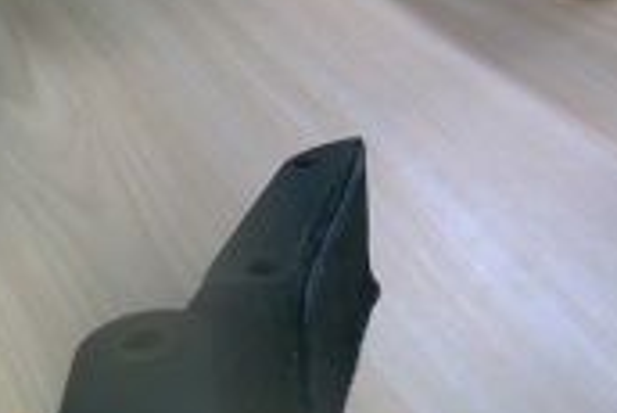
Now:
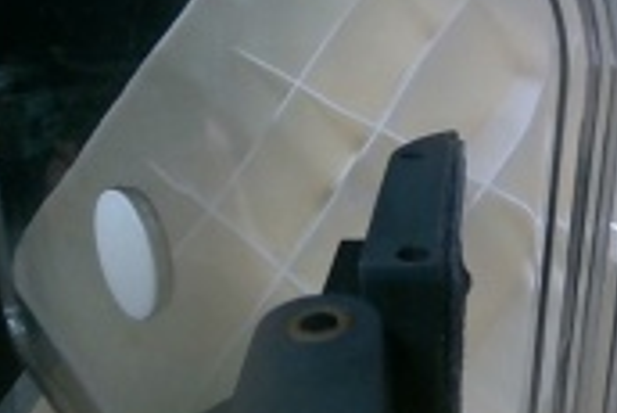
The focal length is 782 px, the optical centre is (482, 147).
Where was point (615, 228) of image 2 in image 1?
out of view
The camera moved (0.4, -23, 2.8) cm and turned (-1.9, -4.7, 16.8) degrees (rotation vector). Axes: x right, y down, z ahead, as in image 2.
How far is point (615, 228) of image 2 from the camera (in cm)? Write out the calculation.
Same point in image 1: out of view, so can't triangulate
Estimated depth ≈ 9.8 cm
